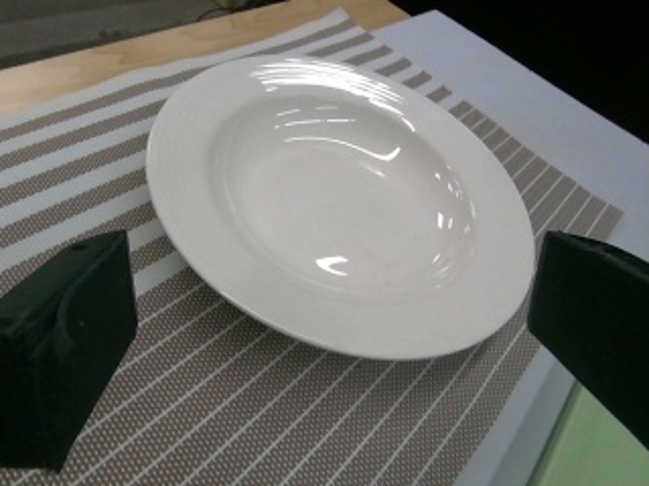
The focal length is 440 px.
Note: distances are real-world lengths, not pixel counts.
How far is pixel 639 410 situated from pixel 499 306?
13.9 cm

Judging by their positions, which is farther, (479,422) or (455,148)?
(455,148)

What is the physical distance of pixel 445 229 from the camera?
0.27 metres

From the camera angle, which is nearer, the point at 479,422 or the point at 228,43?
the point at 479,422

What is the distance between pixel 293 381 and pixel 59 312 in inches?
5.77

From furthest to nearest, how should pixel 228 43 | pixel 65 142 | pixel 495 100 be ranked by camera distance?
pixel 495 100 → pixel 228 43 → pixel 65 142

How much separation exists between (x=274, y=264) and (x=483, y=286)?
4.09 inches

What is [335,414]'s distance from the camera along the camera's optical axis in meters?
0.19

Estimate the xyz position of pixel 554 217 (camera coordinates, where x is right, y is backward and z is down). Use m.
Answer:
(0.164, -0.331, -0.018)

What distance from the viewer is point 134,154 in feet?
0.81

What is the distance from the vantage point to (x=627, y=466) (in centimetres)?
22.1

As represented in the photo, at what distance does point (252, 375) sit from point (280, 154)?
137 mm

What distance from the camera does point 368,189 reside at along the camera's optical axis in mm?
279

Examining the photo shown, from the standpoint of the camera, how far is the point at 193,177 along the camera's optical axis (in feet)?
0.69

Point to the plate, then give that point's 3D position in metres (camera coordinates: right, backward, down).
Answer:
[343, 191], at (0.011, -0.272, -0.032)

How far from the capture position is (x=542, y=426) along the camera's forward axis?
22.3 cm

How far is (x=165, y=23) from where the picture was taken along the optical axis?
1.59 meters

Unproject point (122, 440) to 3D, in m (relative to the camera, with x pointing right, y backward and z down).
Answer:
(-0.077, -0.162, 0.076)
